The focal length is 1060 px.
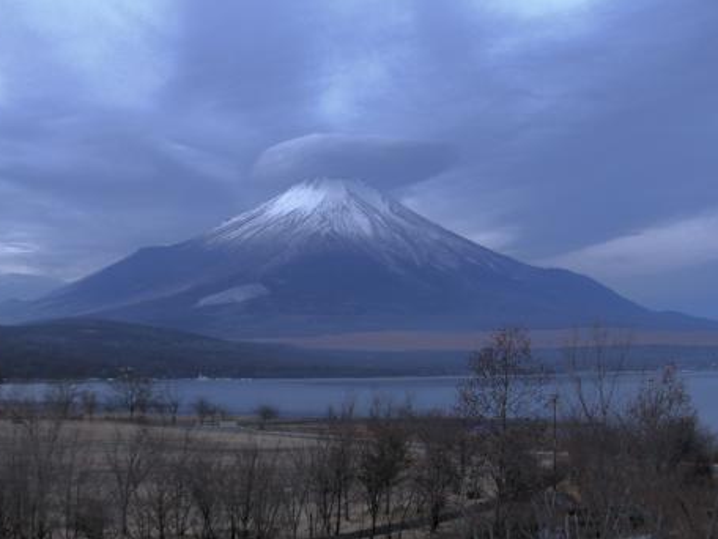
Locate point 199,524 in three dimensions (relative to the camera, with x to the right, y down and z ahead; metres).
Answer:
(-3.96, 6.29, 26.24)

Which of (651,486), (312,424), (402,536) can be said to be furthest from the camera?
(312,424)

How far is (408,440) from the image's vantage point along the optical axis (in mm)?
36492

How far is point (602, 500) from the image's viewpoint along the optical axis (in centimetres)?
1265

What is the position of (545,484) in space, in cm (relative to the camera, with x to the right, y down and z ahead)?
(495, 570, 2840)

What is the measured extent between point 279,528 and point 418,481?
7.11 m

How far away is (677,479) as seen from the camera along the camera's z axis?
2142 centimetres

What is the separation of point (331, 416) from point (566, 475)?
12.4 metres

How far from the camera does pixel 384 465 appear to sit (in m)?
33.2

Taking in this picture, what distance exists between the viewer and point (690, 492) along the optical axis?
1861 cm

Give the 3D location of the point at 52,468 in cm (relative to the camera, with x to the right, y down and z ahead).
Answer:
(-660, 430, 2275)

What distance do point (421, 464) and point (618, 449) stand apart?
1413 cm

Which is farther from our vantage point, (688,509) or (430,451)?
(430,451)

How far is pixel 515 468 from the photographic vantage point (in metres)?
29.5

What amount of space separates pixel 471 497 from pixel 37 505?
1398cm

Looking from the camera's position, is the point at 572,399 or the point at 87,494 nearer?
the point at 87,494

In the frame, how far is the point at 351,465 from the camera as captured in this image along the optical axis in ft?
106

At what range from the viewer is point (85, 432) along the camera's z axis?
59.6 meters

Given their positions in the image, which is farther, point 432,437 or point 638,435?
point 432,437

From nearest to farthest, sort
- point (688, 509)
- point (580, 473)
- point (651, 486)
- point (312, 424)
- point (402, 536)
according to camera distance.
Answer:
point (688, 509), point (651, 486), point (580, 473), point (402, 536), point (312, 424)

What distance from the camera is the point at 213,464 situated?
90.3 feet

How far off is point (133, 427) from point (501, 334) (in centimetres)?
3938

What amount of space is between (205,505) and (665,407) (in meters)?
13.7
